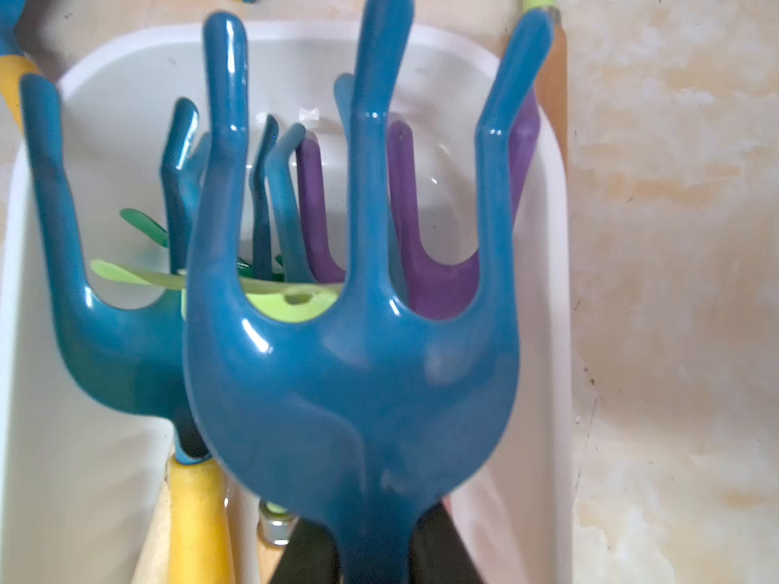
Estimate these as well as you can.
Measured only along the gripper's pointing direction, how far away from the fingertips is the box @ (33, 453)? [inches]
Around 0.5in to go.

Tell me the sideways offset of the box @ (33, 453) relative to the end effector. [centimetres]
From here, 10.1cm to the left.

